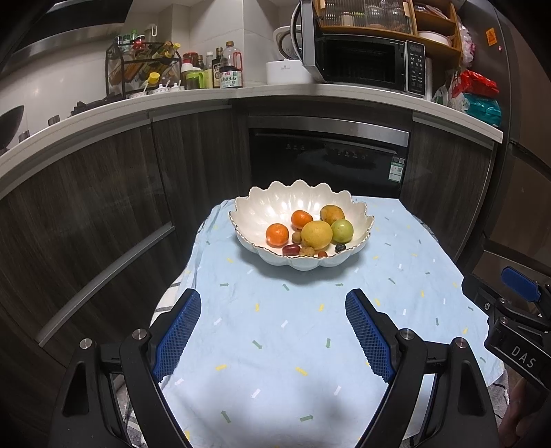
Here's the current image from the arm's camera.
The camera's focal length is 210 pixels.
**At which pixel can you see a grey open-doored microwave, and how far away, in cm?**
I can't find the grey open-doored microwave in this picture.

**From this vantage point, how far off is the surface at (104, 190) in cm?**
37.8 centimeters

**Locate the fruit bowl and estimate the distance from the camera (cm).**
(276, 203), 49.9 centimeters

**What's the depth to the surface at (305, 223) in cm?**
42.9 centimeters

